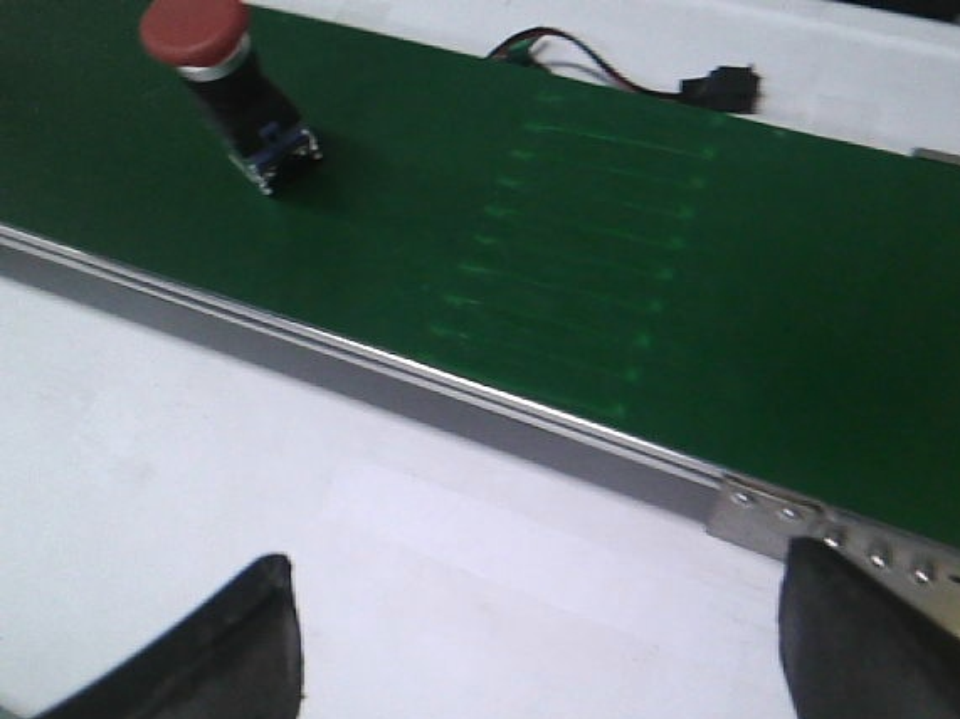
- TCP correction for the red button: 116 millimetres to the left, then 82 millimetres up
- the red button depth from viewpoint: 267 millimetres
